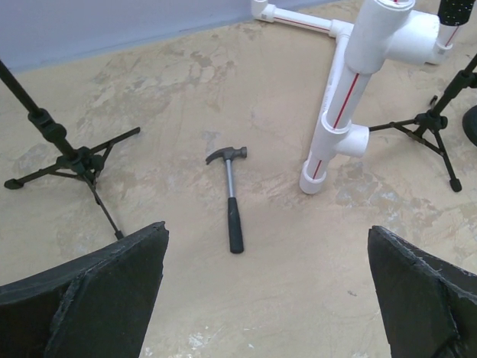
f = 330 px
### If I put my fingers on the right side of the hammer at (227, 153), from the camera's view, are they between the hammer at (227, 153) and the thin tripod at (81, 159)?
No

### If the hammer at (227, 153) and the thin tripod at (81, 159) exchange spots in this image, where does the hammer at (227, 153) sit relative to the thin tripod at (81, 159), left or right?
Left

